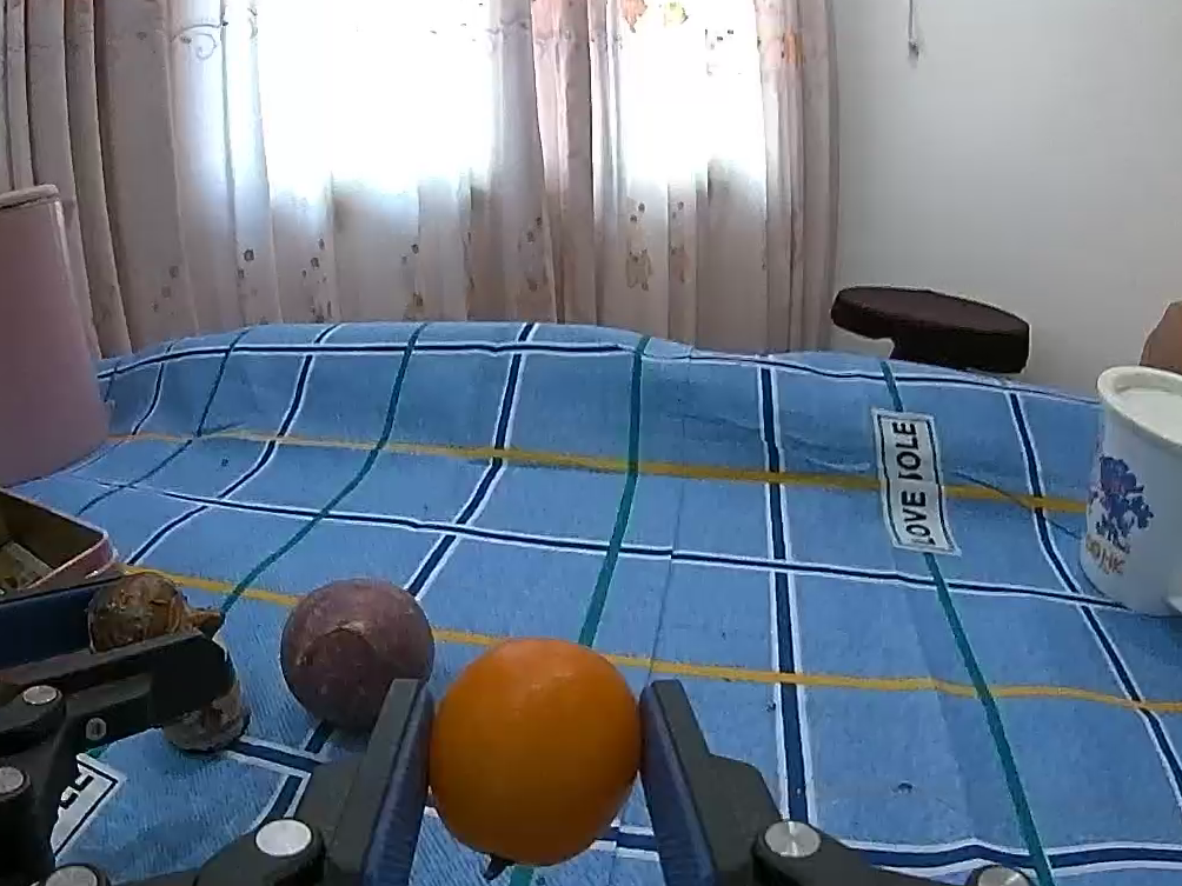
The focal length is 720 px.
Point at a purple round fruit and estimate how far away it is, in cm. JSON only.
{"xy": [354, 635], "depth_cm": 21.1}
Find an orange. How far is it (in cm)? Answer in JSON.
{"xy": [537, 725], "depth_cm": 10.9}
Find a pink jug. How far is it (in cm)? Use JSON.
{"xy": [7, 338], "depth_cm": 41.2}
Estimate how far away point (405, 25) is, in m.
1.133
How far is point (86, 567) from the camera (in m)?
0.251
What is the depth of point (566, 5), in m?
1.295
